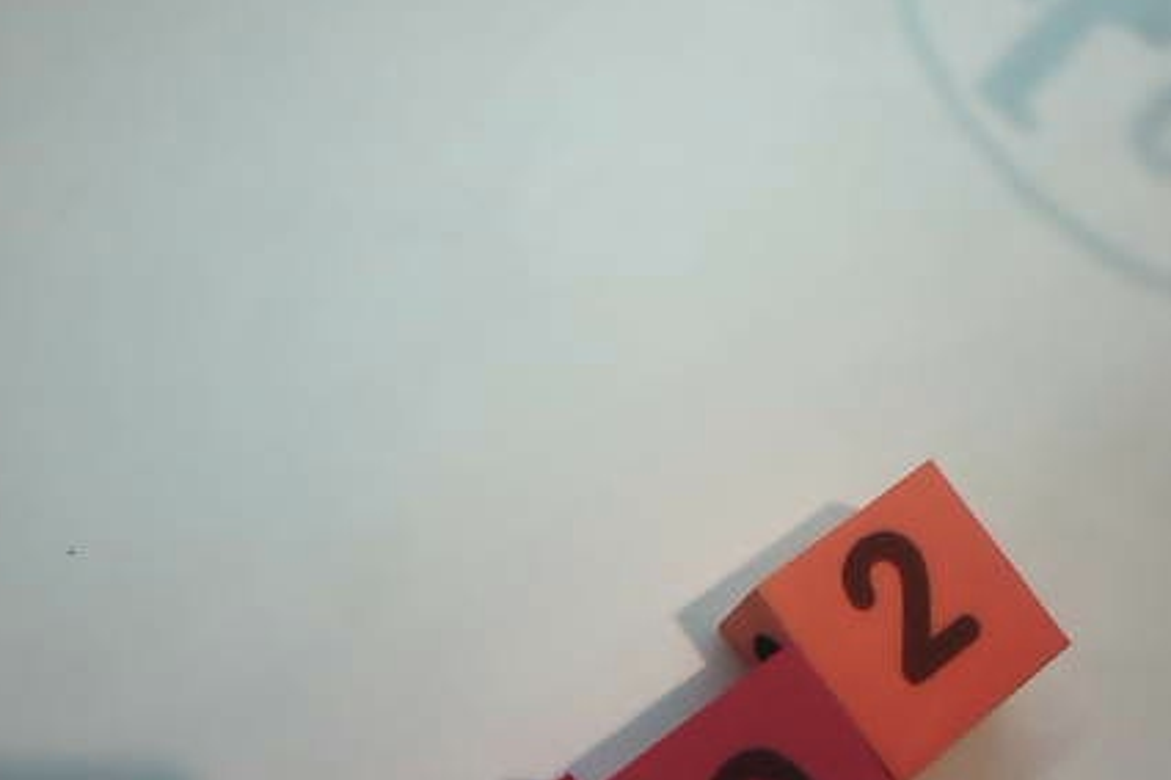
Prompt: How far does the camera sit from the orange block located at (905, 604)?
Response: Depth: 27 cm.

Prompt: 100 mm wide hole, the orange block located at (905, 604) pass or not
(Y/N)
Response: Y

